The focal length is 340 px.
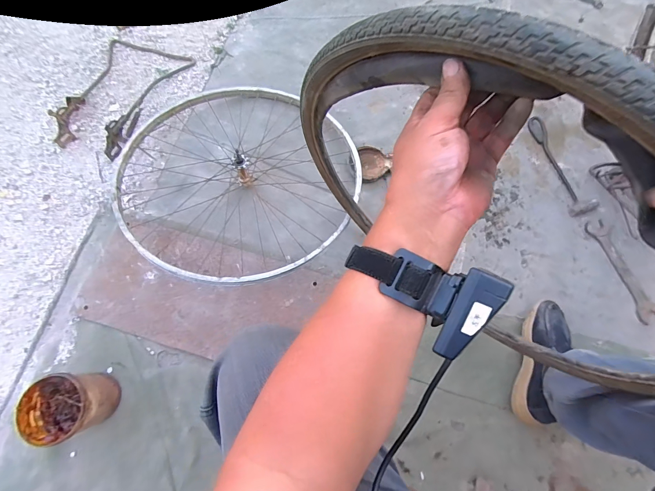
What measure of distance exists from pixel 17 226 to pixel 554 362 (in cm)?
123.5

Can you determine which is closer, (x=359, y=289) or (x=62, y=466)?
(x=359, y=289)

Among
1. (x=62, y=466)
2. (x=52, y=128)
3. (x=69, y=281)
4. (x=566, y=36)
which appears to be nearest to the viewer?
(x=566, y=36)

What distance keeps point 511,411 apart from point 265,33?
1201 millimetres

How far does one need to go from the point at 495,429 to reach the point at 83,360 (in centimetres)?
93.4

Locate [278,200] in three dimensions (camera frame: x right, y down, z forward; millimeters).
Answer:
(-125, -116, 862)

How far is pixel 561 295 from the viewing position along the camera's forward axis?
2.654 ft

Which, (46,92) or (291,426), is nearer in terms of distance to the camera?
(291,426)

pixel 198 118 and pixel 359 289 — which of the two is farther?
pixel 198 118

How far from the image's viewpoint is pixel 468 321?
0.241 meters

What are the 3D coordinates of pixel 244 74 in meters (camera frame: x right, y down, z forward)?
(-0.240, -0.495, 0.973)

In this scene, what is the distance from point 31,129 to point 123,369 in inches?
27.51

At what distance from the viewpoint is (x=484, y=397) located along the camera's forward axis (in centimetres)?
75.9

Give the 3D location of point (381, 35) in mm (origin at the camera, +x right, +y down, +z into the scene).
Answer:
(45, -177, 283)

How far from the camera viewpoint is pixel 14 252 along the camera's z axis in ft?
2.716

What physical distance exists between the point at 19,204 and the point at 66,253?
0.183m

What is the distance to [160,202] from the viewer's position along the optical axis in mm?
886

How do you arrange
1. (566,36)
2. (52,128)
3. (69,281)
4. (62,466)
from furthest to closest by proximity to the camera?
(52,128)
(69,281)
(62,466)
(566,36)

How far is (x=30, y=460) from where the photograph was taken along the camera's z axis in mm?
705

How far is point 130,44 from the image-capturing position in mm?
1004

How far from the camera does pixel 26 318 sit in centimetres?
79.0

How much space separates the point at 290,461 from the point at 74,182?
97.2cm

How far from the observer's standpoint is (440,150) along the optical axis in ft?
0.787
